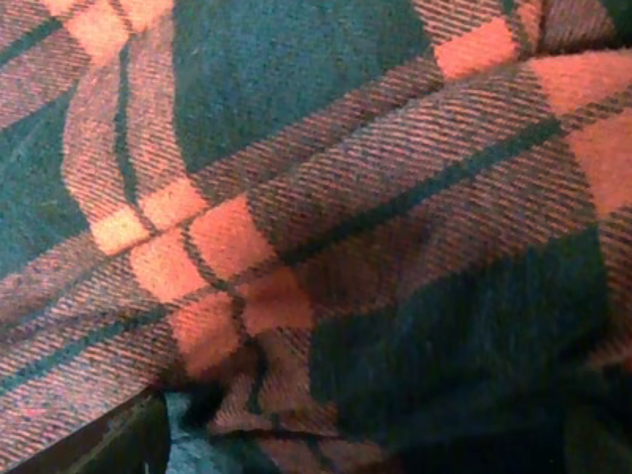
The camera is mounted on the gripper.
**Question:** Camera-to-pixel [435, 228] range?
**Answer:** The camera is 79 mm from pixel [435, 228].

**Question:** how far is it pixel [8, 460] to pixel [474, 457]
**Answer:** About 88 mm.

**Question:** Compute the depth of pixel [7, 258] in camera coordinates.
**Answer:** Its depth is about 101 mm.

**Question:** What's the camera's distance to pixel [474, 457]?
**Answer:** Close to 87 mm.

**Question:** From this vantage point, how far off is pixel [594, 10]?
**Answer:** It's roughly 75 mm from the lens.

